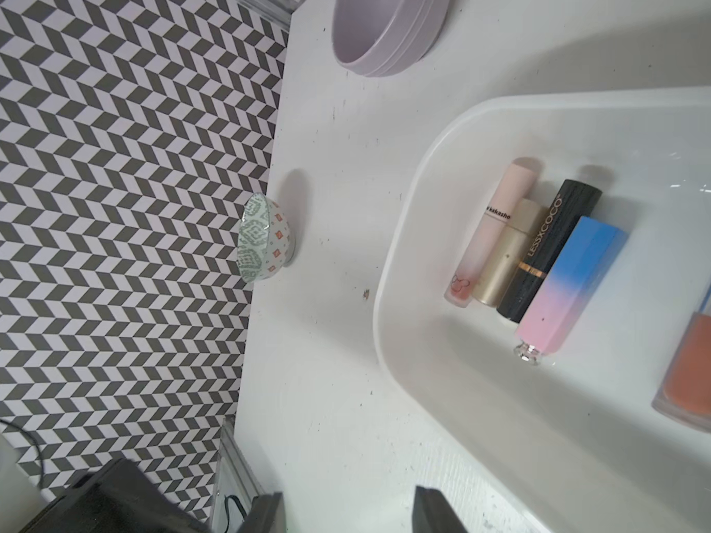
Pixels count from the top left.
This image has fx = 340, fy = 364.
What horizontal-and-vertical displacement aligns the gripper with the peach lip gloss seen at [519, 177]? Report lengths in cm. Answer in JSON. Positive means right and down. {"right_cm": 11.3, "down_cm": -5.9}
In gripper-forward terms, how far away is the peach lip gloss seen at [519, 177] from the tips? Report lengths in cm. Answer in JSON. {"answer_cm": 16.3}
